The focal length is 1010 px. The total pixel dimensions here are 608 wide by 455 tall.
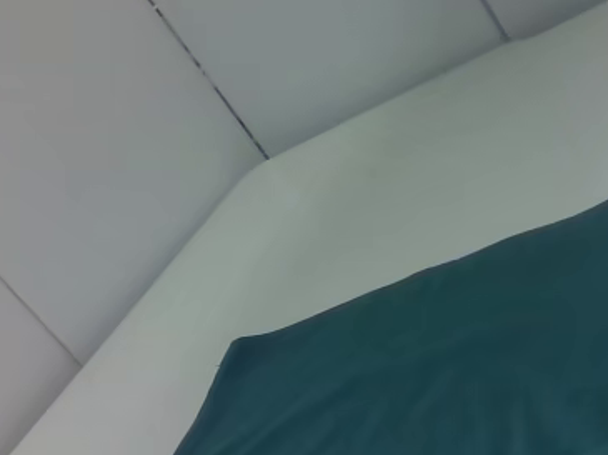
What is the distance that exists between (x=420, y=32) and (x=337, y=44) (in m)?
0.106

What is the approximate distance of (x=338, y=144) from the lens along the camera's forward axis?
1.113 meters

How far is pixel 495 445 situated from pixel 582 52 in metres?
0.476

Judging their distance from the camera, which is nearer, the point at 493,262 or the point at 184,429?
the point at 493,262

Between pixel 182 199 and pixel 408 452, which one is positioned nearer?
pixel 408 452

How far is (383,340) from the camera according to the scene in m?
0.649

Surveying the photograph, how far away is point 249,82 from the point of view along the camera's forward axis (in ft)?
4.039

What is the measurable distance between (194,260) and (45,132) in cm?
20.7

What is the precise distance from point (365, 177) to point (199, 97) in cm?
36.8

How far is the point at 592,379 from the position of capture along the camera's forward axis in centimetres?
47.7

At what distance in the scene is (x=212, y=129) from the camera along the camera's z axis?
125.6 centimetres

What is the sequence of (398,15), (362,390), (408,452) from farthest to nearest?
(398,15)
(362,390)
(408,452)

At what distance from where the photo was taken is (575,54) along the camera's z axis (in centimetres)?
86.6

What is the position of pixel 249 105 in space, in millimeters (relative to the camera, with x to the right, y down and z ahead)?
(-68, -150, 1256)

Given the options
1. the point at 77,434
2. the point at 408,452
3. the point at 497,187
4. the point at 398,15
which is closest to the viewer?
the point at 408,452

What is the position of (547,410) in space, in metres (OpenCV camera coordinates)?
(0.117, 0.088, 0.478)

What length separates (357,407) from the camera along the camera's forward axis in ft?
1.974

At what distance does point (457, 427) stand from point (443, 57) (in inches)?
24.59

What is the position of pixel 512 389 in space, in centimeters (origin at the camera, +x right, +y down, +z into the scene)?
(10.7, 8.3, 51.2)

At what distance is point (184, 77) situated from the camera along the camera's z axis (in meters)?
1.240

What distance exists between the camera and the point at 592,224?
60.0cm

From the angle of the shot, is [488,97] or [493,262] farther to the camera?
[488,97]

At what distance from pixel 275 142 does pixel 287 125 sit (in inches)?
1.36
